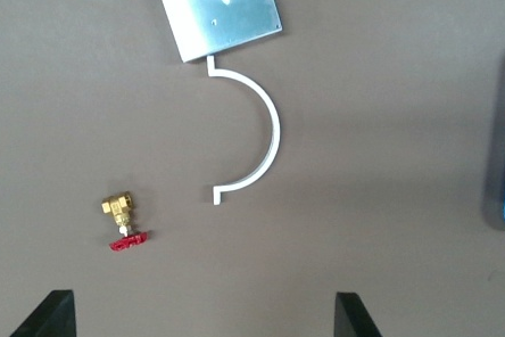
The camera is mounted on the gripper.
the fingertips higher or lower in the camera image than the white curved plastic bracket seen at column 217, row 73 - Lower.
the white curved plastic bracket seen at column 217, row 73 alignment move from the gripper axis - Left: 0.4 inches; up: 4.9 inches.
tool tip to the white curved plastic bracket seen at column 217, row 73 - 17.0 inches.
